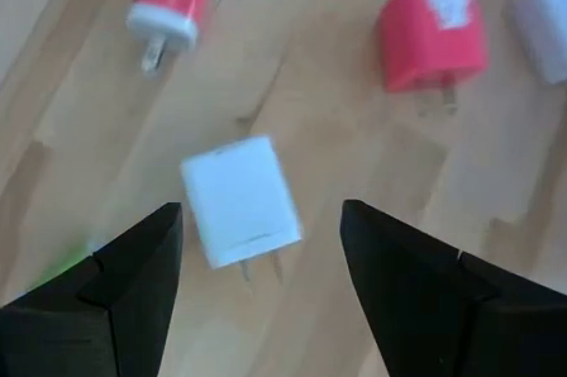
- lateral correction for the red charger at (430, 19): Right
- forward distance from fingertips along the tool axis to the white block at (242, 205): 0.047 m
- the red charger at (430, 19) approach-axis distance ahead of gripper: 0.080 m
